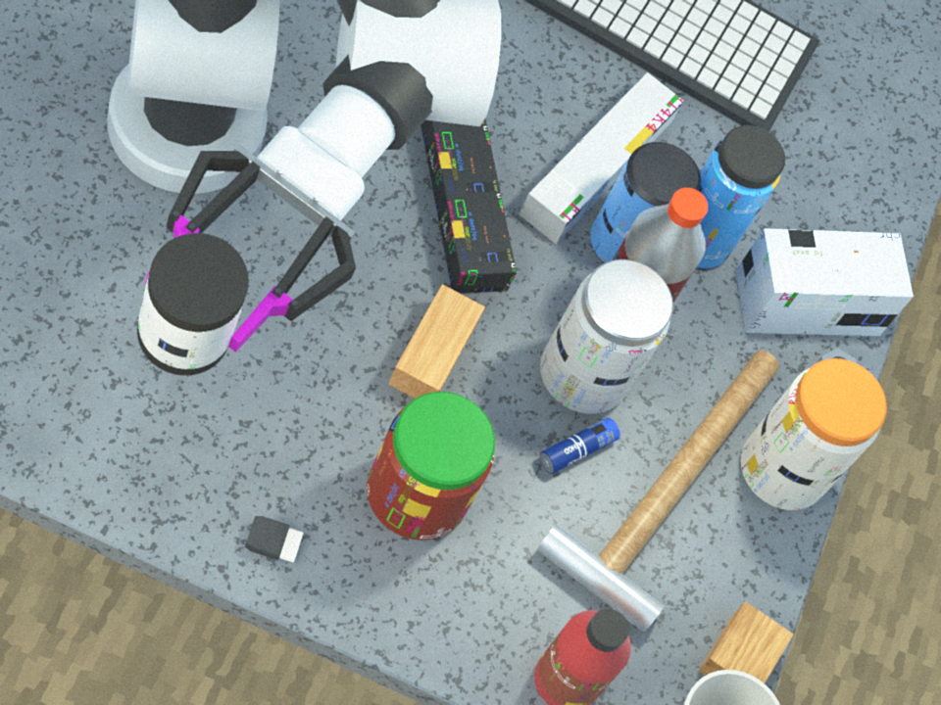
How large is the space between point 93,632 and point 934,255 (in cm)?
131.0

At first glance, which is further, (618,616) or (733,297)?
(733,297)

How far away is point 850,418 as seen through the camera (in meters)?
1.710

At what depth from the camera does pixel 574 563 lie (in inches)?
68.15

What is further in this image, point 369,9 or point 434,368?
point 434,368

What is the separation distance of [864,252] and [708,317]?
148 mm

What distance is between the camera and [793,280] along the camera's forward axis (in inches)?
72.44

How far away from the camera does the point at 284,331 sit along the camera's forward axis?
1.795m

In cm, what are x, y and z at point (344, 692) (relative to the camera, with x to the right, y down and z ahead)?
(-15.0, 40.7, 254.9)

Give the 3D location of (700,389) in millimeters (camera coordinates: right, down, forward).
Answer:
(200, 32, 1860)

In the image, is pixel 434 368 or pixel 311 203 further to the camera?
pixel 434 368

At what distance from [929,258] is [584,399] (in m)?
1.373

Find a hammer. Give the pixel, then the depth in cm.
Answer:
[657, 503], 177.0 cm

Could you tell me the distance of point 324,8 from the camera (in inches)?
76.98

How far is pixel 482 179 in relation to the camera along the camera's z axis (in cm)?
186.6

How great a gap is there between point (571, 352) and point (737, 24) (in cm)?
45.3

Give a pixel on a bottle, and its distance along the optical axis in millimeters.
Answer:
(583,658), 1616 millimeters

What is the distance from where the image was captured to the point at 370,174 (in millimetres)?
1884

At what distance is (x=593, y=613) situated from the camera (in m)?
1.635
